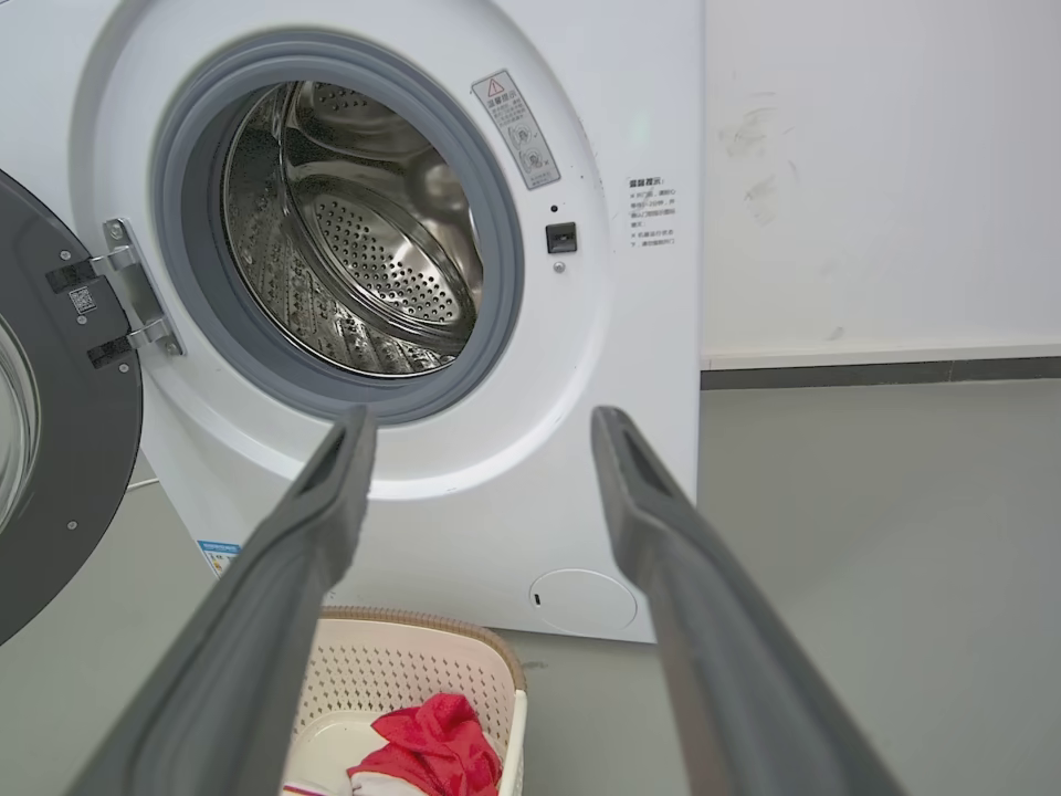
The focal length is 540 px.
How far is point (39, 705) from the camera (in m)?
0.704
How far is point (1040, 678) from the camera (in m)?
0.511
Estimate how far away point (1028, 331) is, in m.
0.877
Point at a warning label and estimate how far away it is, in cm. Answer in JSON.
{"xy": [517, 128], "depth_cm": 38.3}
